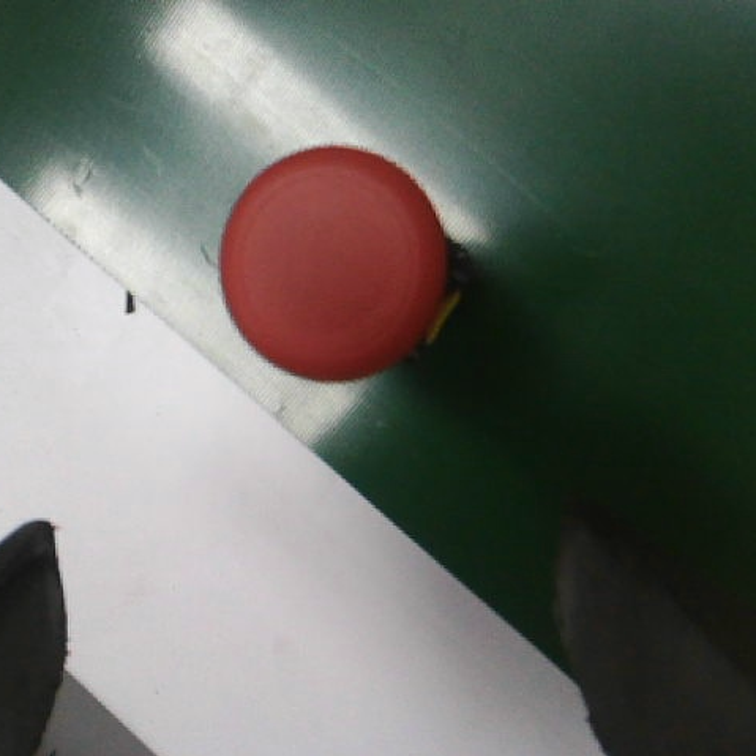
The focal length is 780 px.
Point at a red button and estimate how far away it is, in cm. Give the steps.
Position in the image: (333, 248)
Opposite edges: (333, 147), (333, 379)
Apparent span = 379 − 147 = 232 px
True span ≈ 2.7 cm
Depth = focal length × true span / apparent span = 780 × 2.7 / 232 = 9.1 cm
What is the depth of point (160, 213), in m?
0.21
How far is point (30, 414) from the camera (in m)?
0.30
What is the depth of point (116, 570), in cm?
30.0
